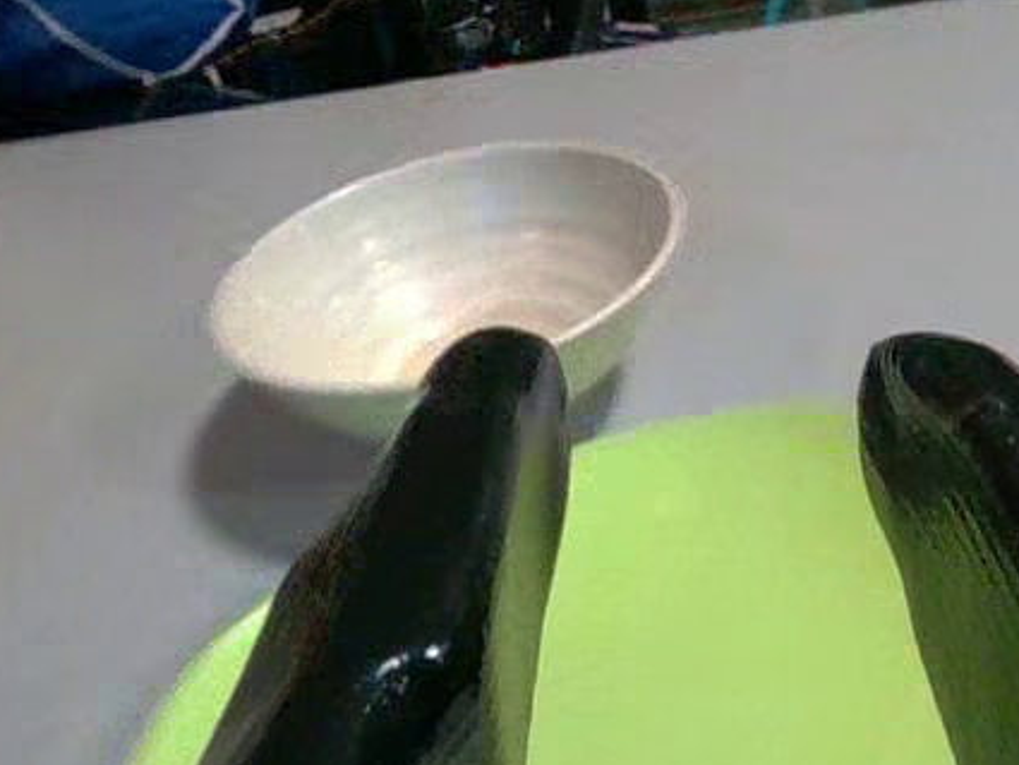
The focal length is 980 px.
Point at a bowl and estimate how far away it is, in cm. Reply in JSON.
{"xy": [447, 267], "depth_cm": 37.8}
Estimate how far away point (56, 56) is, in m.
0.821
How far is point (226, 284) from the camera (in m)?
0.333
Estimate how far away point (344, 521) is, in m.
0.072
